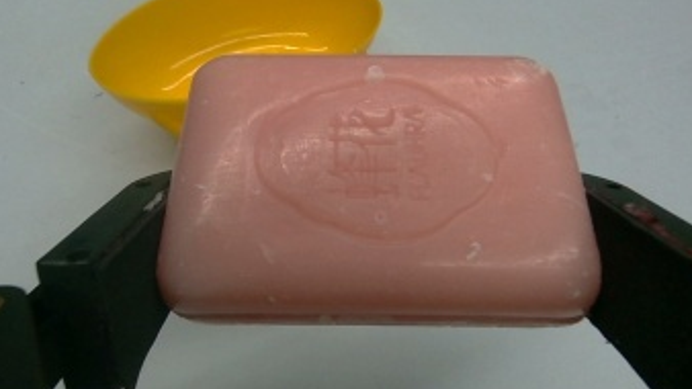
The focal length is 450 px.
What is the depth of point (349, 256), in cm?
7.1
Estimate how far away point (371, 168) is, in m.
0.076
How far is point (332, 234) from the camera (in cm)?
7.2
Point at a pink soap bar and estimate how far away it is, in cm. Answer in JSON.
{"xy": [377, 203], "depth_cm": 7.4}
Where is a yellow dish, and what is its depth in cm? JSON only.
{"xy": [265, 11], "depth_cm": 22.7}
